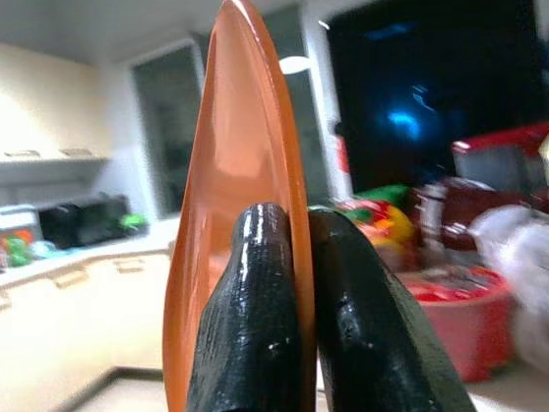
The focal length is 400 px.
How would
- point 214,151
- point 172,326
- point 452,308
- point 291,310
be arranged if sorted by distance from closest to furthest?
point 291,310
point 214,151
point 172,326
point 452,308

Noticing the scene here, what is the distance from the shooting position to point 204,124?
190mm

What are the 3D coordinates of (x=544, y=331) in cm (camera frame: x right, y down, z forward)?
(21.8, 10.2, 32.5)

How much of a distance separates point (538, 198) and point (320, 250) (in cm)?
43.6

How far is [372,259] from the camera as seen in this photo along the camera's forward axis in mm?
71

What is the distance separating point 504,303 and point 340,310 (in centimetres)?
33.8

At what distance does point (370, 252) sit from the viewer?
0.240ft

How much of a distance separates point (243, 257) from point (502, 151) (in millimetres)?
511

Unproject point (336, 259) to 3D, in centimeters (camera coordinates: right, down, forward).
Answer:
(1.1, 0.9, 7.0)

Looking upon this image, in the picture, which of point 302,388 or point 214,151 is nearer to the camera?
point 302,388

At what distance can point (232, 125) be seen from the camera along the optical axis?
15.9cm

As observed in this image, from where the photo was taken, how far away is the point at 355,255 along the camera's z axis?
0.232 ft

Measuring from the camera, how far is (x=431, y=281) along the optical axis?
1.360 feet

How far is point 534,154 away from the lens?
0.457 metres

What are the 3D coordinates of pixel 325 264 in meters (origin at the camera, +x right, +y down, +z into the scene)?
(0.009, 0.010, 0.070)

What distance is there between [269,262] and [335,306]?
0.013 m

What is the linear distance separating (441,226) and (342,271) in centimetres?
43.9

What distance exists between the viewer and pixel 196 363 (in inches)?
2.37

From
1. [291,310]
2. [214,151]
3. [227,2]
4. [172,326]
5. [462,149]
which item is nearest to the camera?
[291,310]

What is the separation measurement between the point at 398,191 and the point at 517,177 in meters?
0.144

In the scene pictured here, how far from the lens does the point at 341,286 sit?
0.065 meters

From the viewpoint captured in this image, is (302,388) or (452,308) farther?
(452,308)

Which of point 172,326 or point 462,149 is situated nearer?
point 172,326
